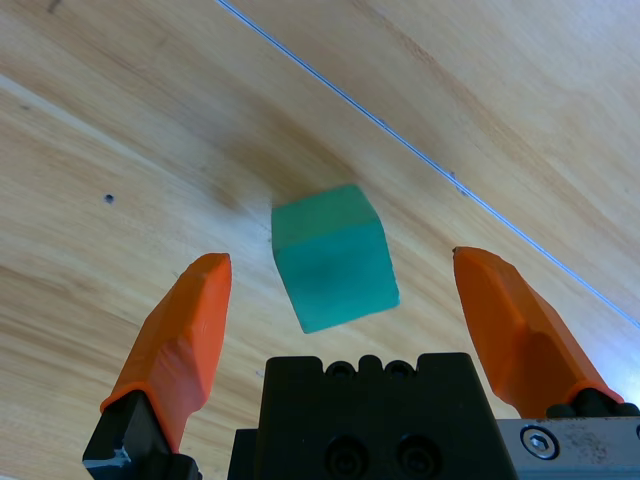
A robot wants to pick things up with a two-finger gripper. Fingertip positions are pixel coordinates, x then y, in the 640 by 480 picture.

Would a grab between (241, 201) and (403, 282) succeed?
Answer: Yes

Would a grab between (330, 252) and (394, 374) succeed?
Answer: No

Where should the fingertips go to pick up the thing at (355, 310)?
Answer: [[261, 265], [399, 222]]

